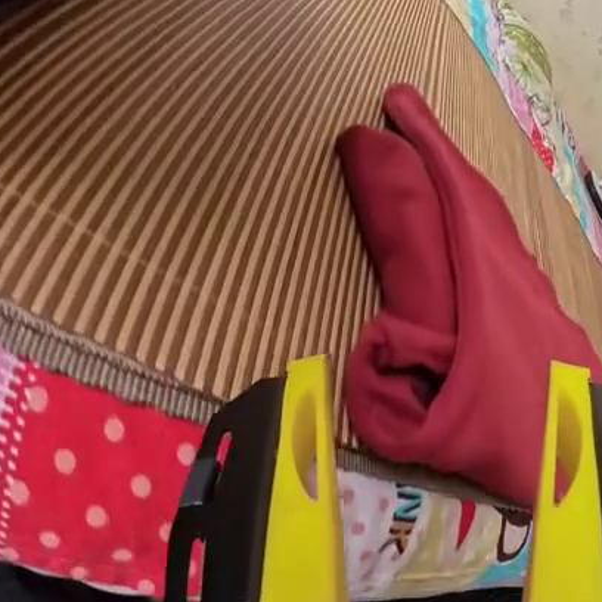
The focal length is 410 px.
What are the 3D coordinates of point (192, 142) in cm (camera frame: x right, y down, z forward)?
(-5.2, -7.2, 18.8)

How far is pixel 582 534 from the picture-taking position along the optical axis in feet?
0.18

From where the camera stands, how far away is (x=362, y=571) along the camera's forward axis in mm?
182

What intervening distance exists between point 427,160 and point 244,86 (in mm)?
118

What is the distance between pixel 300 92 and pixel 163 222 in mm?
145

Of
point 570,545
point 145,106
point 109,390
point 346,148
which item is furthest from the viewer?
point 346,148

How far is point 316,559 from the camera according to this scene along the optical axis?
0.214 ft

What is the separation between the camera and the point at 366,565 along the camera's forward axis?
182mm

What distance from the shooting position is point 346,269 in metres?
0.23

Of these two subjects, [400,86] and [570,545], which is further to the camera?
[400,86]

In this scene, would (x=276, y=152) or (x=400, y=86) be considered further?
(x=400, y=86)

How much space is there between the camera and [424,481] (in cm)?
20.3

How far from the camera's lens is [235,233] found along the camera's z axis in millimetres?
185

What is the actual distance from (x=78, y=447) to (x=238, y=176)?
0.13 metres

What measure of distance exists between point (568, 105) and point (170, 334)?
1632 millimetres

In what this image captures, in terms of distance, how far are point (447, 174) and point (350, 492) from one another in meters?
0.18

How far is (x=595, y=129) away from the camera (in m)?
1.25

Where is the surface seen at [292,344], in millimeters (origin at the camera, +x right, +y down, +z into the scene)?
(-4, 19, 183)

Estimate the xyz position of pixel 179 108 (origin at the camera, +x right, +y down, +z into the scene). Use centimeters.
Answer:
(-6.2, -9.0, 19.0)

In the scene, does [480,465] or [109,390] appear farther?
[480,465]

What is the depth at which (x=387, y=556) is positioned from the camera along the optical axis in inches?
7.44

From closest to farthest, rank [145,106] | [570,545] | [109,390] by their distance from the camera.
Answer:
[570,545] < [109,390] < [145,106]

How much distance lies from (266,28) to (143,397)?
24.4 cm
